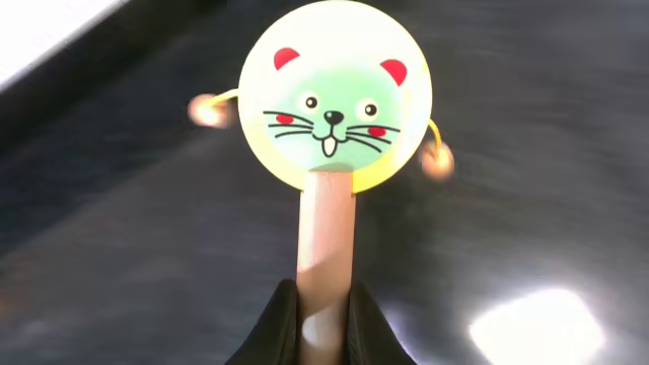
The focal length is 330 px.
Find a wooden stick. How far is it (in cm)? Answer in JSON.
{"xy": [328, 202], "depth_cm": 8.7}
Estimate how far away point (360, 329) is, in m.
0.073
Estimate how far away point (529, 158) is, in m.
0.187
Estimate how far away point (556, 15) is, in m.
0.195
